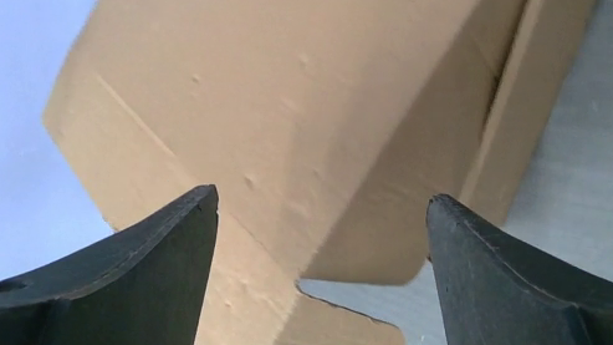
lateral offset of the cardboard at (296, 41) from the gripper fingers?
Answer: 12 mm to the left.
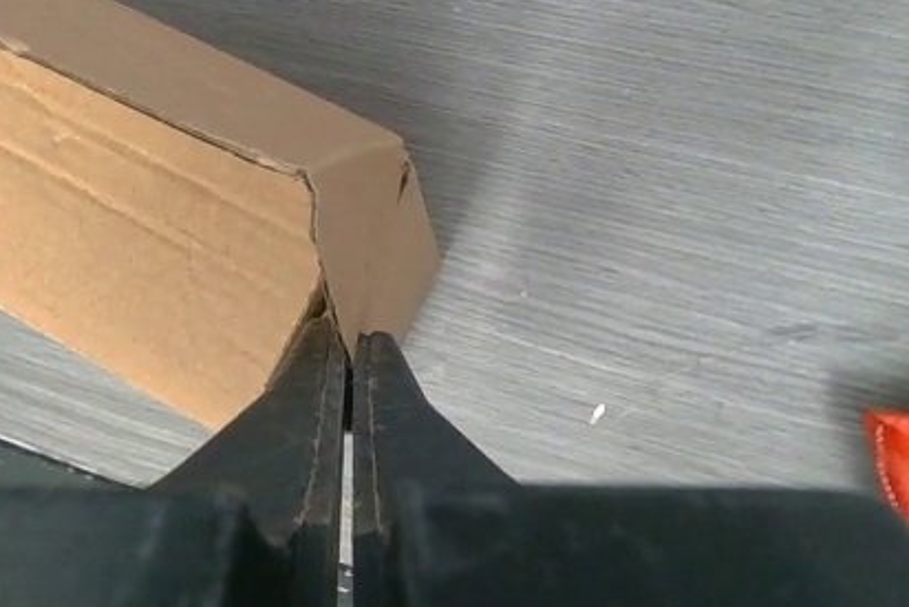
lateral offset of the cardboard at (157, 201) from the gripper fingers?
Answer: 37 mm to the left.
